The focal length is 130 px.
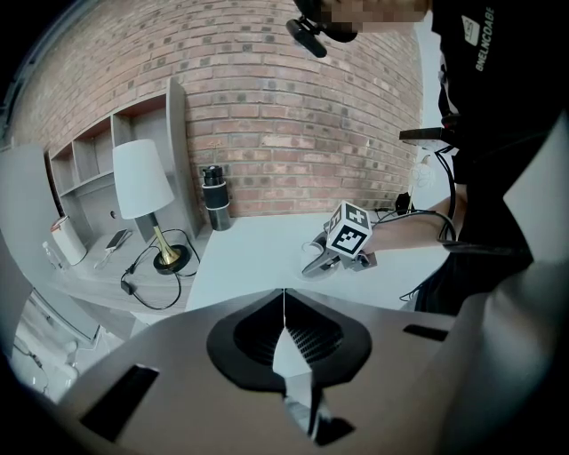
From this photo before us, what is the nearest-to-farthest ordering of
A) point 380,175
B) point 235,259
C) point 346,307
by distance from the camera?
1. point 346,307
2. point 235,259
3. point 380,175

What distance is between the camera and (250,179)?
21.98 inches

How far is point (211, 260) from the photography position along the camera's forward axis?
0.382m

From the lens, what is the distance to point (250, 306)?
0.076 m

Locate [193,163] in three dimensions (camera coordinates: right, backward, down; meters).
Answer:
(-0.373, -0.465, -0.260)

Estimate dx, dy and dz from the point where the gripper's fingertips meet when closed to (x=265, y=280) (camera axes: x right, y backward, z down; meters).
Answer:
(-0.056, -0.231, 0.093)

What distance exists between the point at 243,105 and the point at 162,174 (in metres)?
0.388

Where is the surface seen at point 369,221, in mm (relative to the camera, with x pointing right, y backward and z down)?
(167, -235, -8)

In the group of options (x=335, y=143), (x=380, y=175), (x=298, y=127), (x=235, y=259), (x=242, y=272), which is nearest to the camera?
(x=242, y=272)

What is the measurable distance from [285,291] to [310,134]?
0.617 meters

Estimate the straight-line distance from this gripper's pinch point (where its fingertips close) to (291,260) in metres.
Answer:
0.304

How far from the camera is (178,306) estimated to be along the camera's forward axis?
0.844 ft

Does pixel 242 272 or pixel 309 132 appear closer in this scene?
pixel 242 272

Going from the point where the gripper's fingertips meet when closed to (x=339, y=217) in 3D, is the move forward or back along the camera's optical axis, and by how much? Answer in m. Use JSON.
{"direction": "forward", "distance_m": 0.134}

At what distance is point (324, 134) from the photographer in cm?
51.8

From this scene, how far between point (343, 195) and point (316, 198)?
16.6 cm

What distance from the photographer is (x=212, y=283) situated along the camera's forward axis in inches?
12.29

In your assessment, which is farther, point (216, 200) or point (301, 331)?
point (216, 200)

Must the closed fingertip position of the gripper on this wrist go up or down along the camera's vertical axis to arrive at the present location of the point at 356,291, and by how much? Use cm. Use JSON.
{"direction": "down", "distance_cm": 12.3}

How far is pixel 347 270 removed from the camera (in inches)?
14.87

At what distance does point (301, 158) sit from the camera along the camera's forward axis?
0.558 metres

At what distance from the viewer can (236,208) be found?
2.005 feet

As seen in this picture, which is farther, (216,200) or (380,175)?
(380,175)

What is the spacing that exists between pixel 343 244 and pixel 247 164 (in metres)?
0.486

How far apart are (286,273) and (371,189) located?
728 mm

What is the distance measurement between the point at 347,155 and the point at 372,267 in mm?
530

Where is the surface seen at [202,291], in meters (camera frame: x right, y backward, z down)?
(-0.204, -0.287, 0.167)
